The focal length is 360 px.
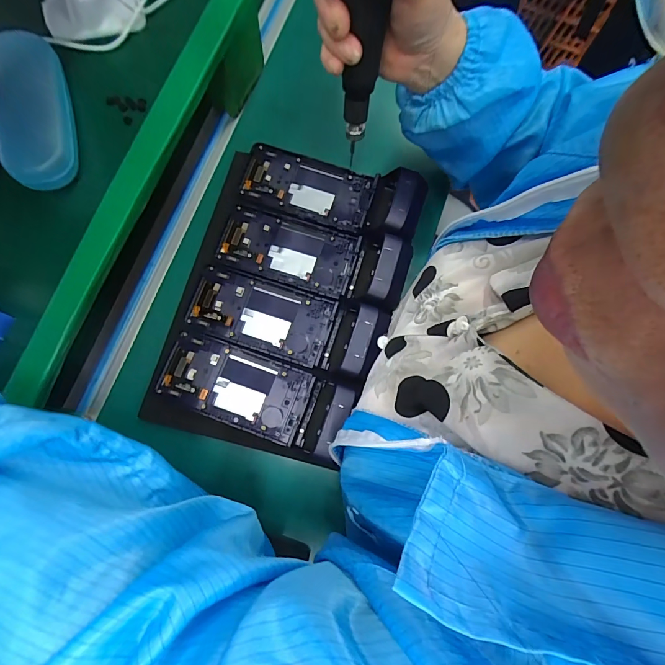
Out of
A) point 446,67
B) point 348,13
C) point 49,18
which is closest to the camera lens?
point 348,13

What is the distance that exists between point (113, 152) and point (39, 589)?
1.218ft

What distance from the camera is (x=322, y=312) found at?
1.384 feet

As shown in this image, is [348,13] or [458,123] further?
[458,123]

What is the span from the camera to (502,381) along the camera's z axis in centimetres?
19.6

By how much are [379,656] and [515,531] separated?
80mm

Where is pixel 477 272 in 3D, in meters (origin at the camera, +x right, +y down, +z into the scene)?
(0.113, -0.047, 0.279)

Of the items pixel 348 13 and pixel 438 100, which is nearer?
pixel 348 13

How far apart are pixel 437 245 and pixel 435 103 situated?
0.415 ft

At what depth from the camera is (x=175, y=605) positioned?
0.17 m

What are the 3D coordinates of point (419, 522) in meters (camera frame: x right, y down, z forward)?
(0.035, 0.076, 0.144)

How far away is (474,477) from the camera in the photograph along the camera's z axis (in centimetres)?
16.3

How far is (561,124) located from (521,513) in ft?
1.07

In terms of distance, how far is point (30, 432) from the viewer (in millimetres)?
202

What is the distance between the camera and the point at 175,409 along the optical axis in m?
0.39

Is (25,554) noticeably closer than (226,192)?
Yes

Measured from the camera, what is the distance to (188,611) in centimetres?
17.2

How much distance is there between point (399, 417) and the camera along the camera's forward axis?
249 mm

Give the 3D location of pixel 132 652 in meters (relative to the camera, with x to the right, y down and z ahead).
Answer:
(-0.094, 0.151, 0.170)

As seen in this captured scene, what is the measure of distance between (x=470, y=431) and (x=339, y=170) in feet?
1.23

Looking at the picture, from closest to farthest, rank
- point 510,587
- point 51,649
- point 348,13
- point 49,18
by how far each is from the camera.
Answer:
point 510,587 < point 51,649 < point 348,13 < point 49,18

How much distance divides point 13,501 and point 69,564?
46 millimetres

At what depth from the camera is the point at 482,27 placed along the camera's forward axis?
29.4 cm
